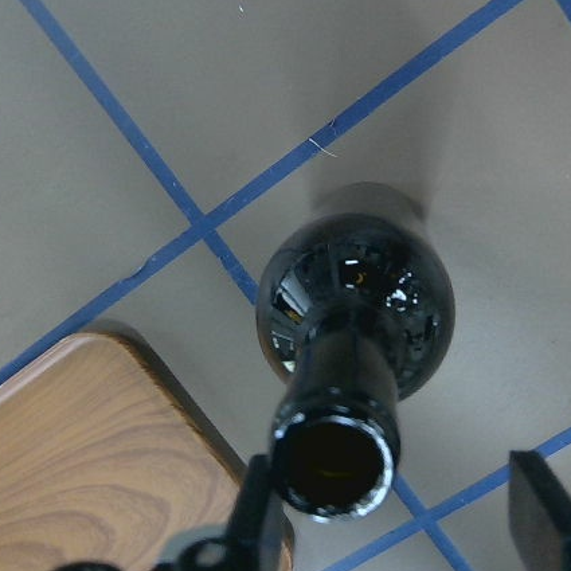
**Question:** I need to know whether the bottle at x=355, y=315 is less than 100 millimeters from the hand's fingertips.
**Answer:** Yes.

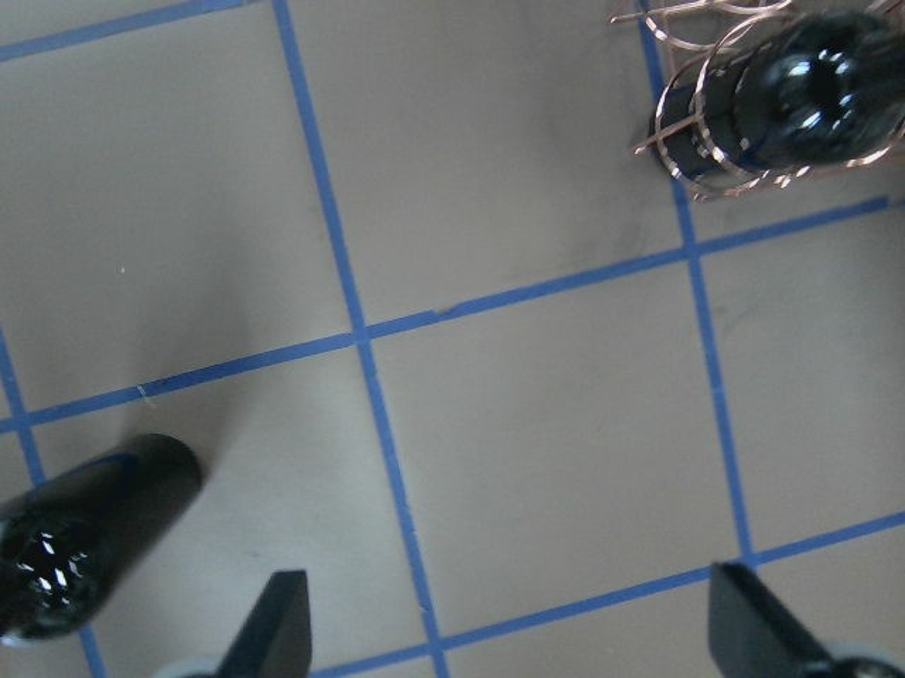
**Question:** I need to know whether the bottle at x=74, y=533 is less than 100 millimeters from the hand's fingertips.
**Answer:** No.

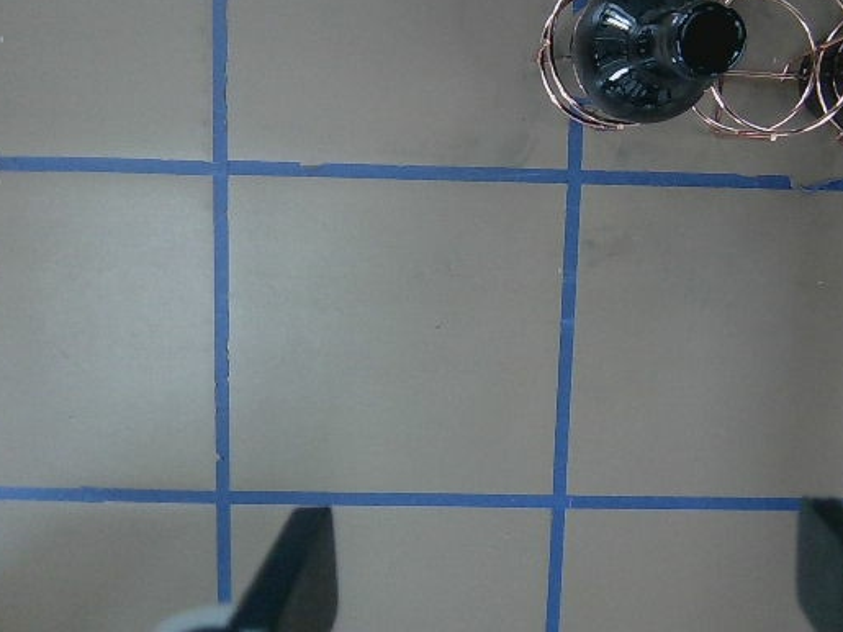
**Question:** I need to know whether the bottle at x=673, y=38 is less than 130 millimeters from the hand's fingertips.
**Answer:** No.

